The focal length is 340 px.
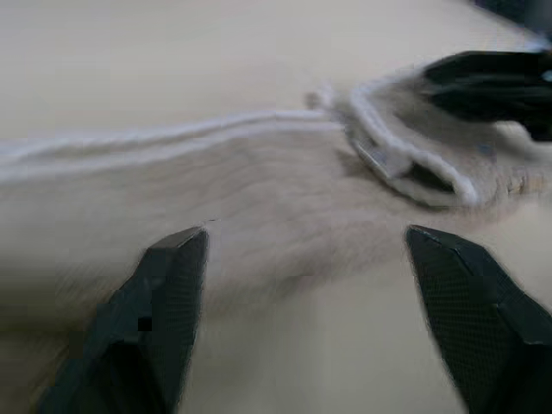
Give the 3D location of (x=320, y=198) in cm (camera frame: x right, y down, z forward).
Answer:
(2.2, -0.5, 17.3)

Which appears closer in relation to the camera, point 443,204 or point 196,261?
point 196,261

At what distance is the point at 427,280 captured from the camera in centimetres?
9.0

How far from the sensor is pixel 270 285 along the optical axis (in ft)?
0.438

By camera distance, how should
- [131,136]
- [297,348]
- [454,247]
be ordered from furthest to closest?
1. [131,136]
2. [297,348]
3. [454,247]

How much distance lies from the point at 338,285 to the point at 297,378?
4.2 cm

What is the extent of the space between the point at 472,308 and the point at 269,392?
0.216 ft

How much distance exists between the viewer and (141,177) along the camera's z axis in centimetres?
15.7

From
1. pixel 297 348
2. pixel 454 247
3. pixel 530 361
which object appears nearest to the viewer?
pixel 530 361

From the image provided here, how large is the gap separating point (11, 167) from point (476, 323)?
0.178m

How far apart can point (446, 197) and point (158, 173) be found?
153 millimetres

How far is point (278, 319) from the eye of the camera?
0.126m

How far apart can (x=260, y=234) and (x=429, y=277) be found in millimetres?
74

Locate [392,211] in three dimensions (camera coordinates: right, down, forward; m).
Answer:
(0.061, 0.001, 0.179)

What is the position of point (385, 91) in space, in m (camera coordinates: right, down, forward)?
(0.076, -0.082, 0.237)

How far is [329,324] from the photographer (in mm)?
130

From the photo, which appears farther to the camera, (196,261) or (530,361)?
(196,261)

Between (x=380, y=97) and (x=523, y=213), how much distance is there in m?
0.116

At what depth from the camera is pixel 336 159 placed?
0.662ft

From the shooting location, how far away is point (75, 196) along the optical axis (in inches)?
5.55

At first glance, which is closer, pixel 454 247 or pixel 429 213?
pixel 454 247

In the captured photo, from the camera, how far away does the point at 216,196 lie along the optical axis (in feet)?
0.515

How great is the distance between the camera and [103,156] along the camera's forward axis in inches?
6.38
